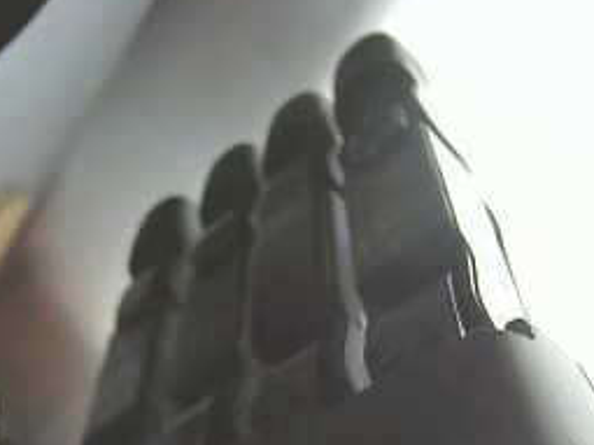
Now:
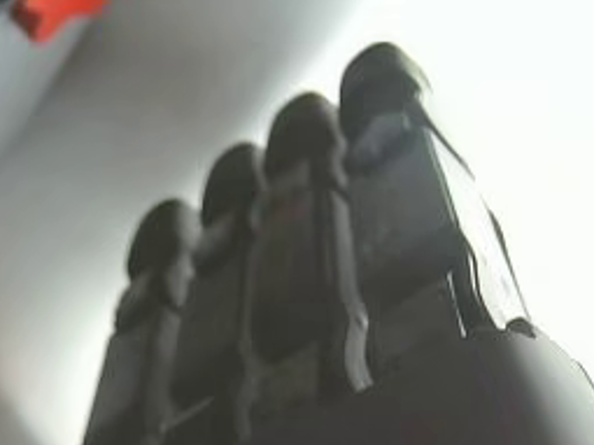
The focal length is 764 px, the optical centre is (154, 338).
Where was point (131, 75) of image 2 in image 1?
[219, 12]
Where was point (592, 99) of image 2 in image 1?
out of view
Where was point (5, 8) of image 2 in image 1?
out of view
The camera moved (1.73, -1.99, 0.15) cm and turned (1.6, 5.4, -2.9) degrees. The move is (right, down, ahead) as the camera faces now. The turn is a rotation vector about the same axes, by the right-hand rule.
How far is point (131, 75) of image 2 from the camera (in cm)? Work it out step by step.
In image 1: (219, 12)
Lens distortion: small
Without the rotation = (219, 12) rotated by (-1.6, -5.4, 2.9) degrees = (162, 40)
Parallax in y = 40 - 75 = -35 px
Pixels from centre = 40 - 338 = -298 px
Depth = (focal length * move down - pixels from centre * move ahead) / parallax = (764 * (-1.99) - (-298) * 0.15) / (-35) = (-1520.36 - (-44.7)) / (-35) = -1475.66 / (-35) = 42.2 cm
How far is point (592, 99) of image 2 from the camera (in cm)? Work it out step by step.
In image 1: out of view, so can't triangulate
Depth: about 36.4 cm
